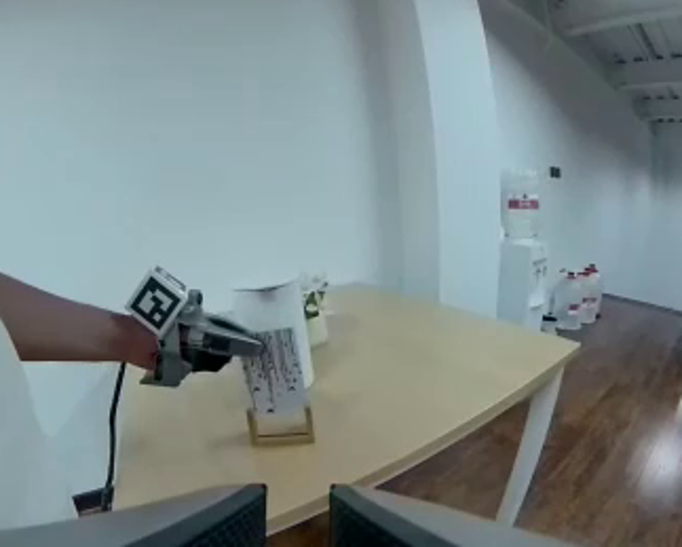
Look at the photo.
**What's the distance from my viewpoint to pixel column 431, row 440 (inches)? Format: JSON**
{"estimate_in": 17.7}

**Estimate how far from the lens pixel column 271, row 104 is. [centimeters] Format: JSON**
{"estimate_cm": 120.5}

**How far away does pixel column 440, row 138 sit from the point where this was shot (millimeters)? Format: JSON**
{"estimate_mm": 1369}

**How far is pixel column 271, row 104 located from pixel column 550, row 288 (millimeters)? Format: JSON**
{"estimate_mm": 2503}

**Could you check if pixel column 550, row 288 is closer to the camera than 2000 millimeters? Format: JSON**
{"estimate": false}

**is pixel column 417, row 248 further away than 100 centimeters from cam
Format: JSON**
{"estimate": true}

